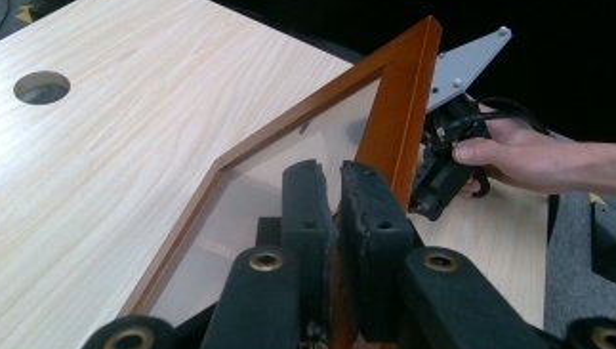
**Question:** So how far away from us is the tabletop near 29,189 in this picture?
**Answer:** Its depth is about 32.9 centimeters.

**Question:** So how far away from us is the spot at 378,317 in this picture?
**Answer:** Its depth is about 8.1 centimeters.

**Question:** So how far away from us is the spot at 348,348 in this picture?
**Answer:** Its depth is about 8.6 centimeters.

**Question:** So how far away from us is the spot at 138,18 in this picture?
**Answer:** Its depth is about 49.5 centimeters.

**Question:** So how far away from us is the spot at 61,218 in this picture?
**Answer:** Its depth is about 32.1 centimeters.

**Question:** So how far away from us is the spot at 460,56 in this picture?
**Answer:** Its depth is about 32.7 centimeters.

